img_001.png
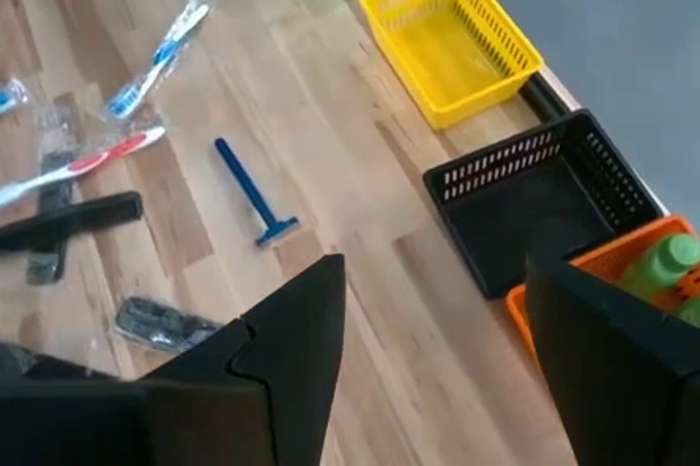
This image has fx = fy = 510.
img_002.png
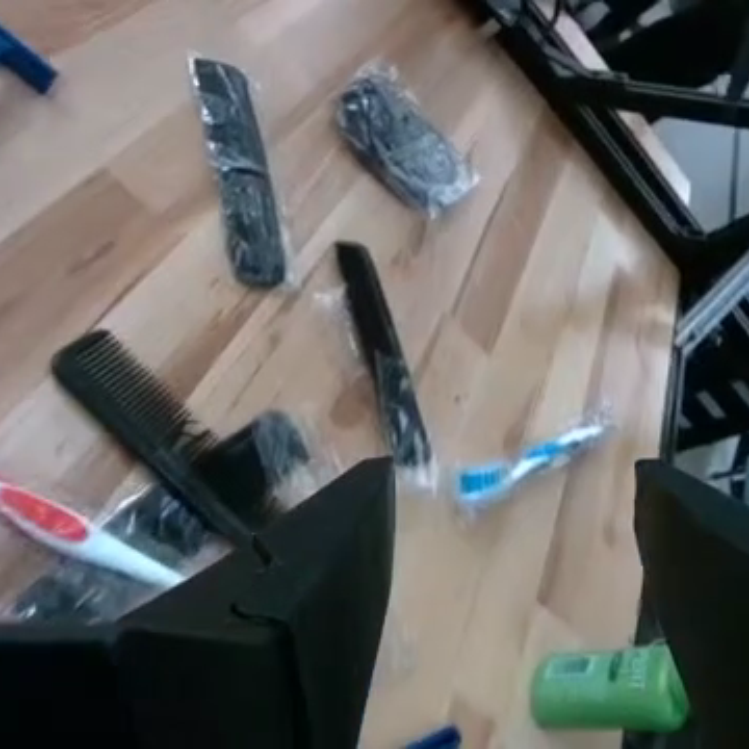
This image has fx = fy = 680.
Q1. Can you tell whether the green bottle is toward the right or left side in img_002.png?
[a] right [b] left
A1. [a]

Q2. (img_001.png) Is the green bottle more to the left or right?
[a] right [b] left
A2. [a]

